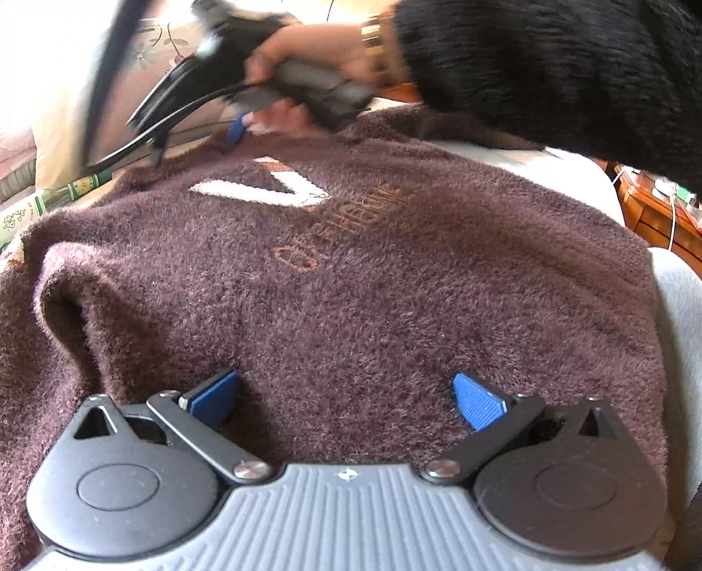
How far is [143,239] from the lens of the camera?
212 mm

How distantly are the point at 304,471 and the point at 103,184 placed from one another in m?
0.480

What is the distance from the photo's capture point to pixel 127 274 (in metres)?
0.178

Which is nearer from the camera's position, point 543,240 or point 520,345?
point 520,345

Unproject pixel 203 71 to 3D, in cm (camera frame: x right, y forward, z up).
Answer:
(-10.1, 16.8, 15.5)

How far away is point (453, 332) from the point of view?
0.534 ft

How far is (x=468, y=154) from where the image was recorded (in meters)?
0.416

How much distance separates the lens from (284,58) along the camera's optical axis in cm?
16.8

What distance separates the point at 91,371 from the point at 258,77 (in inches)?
7.95

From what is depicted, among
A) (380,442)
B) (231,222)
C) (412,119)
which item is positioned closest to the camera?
(380,442)

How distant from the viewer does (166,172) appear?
296mm

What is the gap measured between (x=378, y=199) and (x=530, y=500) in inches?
9.74

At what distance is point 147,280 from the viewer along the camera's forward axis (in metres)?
0.178

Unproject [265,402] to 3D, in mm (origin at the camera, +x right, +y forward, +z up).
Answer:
(-36, 129, -44)

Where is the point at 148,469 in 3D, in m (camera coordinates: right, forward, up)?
(-0.042, 0.052, -0.036)

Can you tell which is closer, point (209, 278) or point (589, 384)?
point (589, 384)

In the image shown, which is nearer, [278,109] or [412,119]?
[278,109]

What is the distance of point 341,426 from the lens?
0.405ft

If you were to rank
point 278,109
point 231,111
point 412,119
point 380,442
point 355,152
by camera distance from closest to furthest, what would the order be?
point 380,442 < point 278,109 < point 355,152 < point 412,119 < point 231,111

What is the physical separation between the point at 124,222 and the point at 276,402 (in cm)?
21.2

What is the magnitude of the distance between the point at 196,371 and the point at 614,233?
15.69 inches

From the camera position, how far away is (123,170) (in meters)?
0.373

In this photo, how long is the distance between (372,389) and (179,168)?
318 mm
